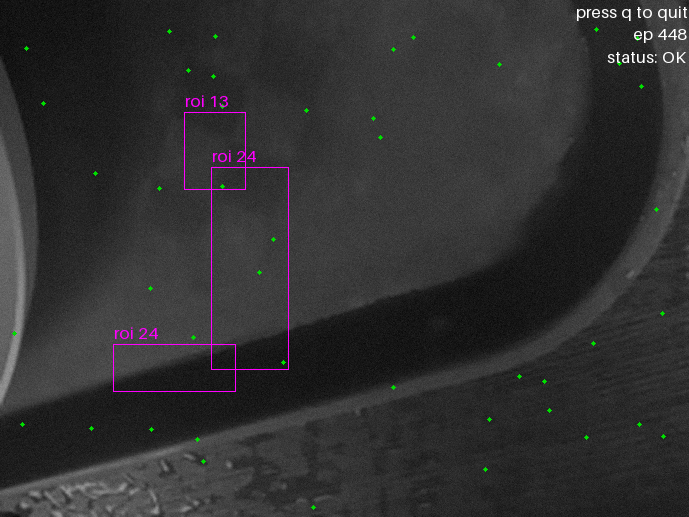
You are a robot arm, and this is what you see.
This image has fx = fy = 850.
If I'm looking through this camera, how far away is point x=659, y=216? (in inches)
5.3
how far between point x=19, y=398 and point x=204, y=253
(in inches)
2.6
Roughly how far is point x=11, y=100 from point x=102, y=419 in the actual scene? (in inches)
2.9
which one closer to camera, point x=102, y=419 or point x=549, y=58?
point x=549, y=58
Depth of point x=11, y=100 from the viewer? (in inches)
6.3
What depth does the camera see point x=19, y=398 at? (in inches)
8.0
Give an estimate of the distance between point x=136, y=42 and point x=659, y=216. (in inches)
3.8
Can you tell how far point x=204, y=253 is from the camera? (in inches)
6.8
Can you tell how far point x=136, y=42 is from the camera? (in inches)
6.1
